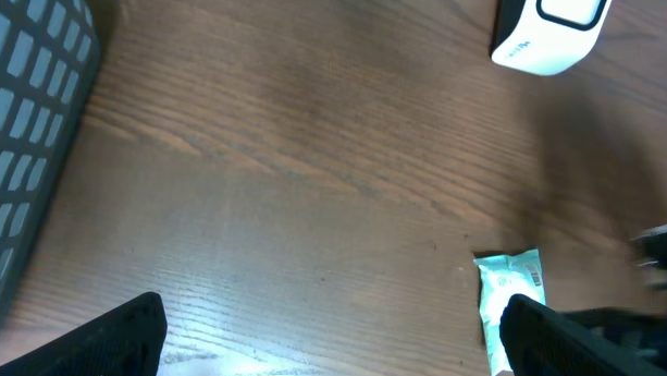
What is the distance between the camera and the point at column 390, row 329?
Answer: approximately 0.368 meters
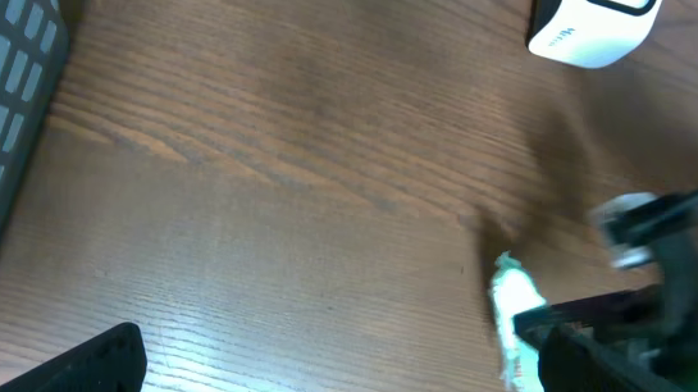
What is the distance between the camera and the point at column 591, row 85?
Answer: approximately 0.422 meters
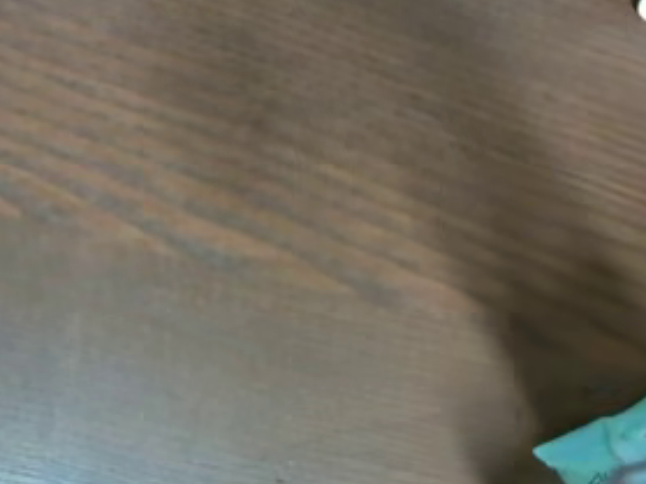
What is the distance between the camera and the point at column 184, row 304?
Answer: approximately 0.353 meters
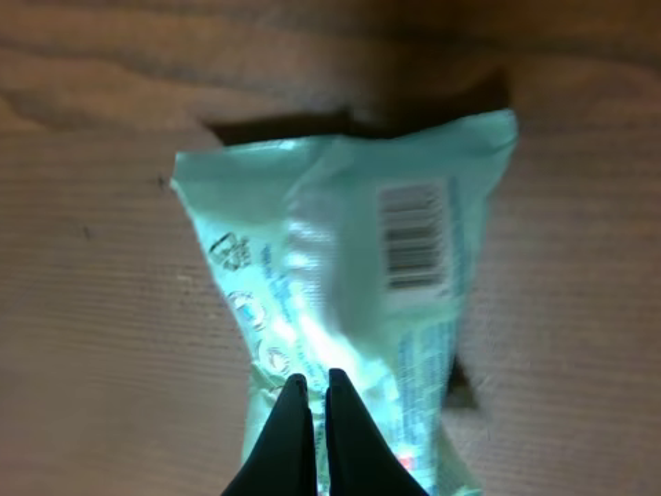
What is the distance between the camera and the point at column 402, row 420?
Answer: approximately 0.123 meters
